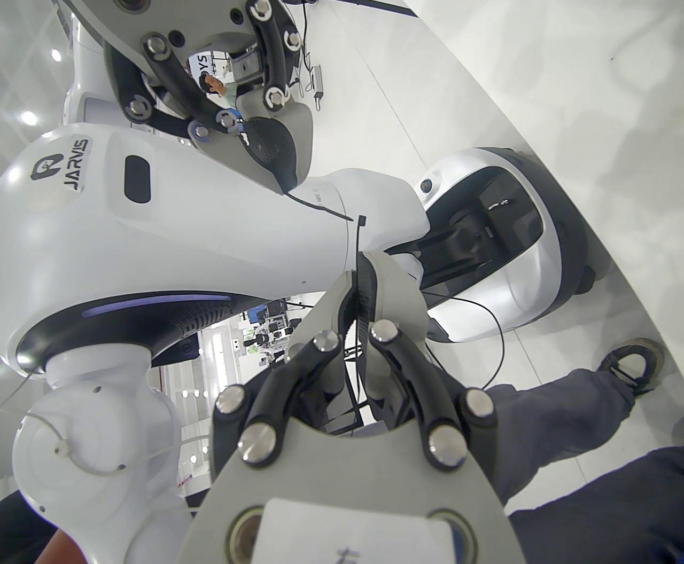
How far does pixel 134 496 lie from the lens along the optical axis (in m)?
0.189

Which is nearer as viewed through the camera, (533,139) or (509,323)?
(533,139)

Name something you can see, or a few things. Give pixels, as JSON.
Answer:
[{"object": "zip tie", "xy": [321, 206]}]

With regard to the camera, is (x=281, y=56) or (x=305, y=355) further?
(x=281, y=56)

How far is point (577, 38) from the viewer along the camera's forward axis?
205 millimetres

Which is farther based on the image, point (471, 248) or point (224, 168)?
point (471, 248)

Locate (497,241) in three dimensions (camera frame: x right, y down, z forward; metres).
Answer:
(0.474, -0.088, 0.782)

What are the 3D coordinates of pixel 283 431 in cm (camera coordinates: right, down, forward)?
(-1.5, 4.0, 6.2)

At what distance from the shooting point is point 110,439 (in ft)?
0.632

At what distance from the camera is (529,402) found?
0.467 metres

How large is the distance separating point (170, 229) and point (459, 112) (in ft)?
4.273

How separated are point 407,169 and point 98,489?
1.605m

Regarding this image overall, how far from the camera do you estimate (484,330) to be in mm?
773

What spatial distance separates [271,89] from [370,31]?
2099 millimetres

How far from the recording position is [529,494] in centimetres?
90.9

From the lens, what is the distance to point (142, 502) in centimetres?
19.2

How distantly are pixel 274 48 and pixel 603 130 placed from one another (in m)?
0.277

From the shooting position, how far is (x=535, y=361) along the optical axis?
34.92 inches
